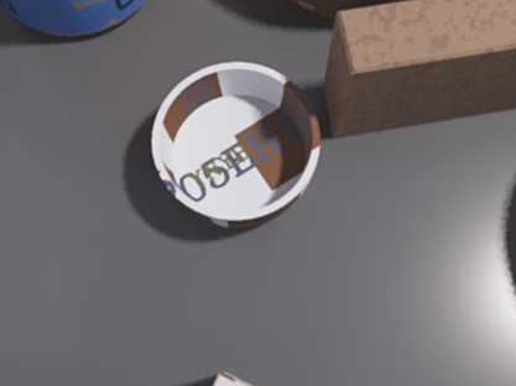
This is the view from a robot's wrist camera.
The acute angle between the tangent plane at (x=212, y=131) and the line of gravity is 90 degrees.
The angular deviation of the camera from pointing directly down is 17 degrees.
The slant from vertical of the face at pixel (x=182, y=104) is 4 degrees.
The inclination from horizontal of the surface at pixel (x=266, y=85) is 86 degrees.
